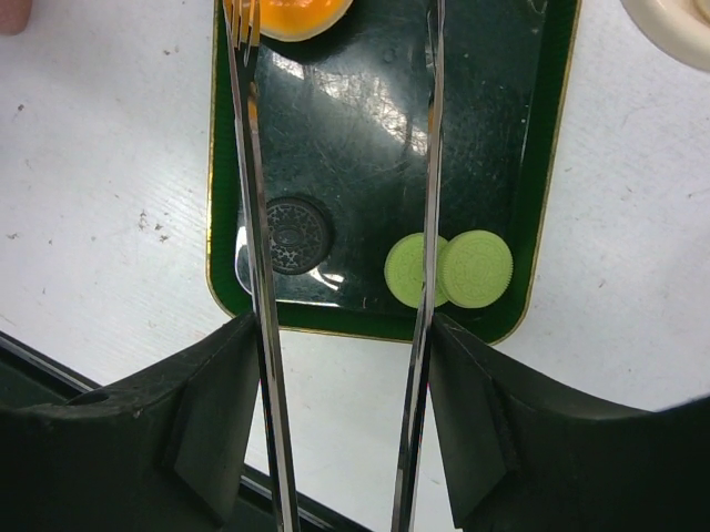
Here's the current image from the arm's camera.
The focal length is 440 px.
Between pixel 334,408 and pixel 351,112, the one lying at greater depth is pixel 334,408.
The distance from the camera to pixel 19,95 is 260 millimeters.
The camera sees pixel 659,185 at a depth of 245 millimeters.
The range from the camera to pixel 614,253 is 254 millimeters.
